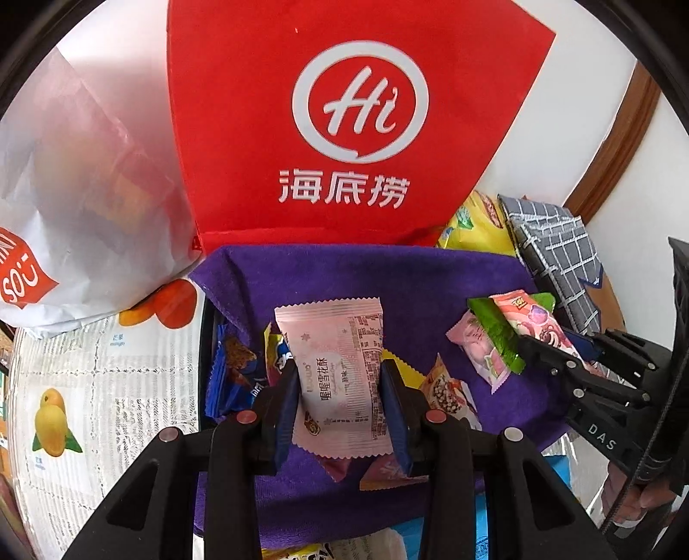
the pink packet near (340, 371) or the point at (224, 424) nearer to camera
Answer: the point at (224, 424)
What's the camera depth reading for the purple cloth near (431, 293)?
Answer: 24.4 cm
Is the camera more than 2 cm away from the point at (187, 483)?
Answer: yes
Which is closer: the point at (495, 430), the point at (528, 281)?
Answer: the point at (495, 430)
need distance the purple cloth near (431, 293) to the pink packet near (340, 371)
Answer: 16.2 cm
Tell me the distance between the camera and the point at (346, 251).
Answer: 21.8 cm
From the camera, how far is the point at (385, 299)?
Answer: 23.2 cm
